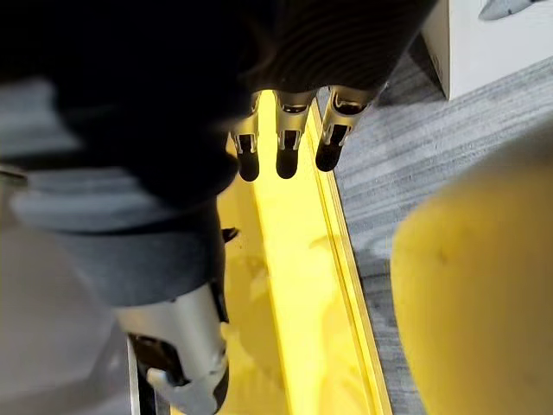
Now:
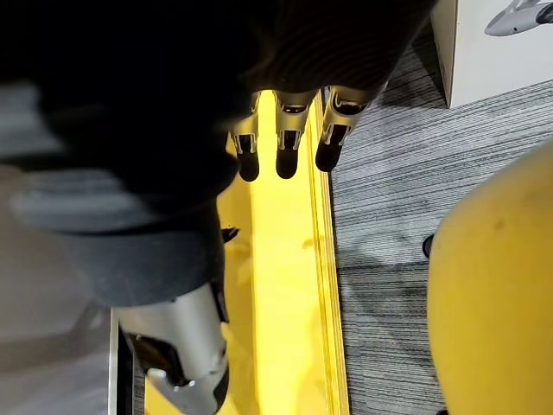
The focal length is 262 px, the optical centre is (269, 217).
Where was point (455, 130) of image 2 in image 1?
[458, 121]
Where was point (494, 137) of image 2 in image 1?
[501, 123]
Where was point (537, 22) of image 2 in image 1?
[531, 1]
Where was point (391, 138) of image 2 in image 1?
[394, 138]
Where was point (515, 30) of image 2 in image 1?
[509, 12]
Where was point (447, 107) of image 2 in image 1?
[446, 99]
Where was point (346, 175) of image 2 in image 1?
[352, 180]
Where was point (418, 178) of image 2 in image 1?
[428, 175]
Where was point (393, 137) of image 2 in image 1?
[395, 137]
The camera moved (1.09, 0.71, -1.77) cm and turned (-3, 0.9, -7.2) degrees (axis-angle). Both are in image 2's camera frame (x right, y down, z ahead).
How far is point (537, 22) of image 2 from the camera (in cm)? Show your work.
In image 1: (531, 1)
Lens distortion: too large to triangulate
Depth by eye ≈ 32.8 cm
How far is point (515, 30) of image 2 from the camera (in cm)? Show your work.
In image 1: (509, 12)
Lens distortion: too large to triangulate
Depth by eye ≈ 34.4 cm
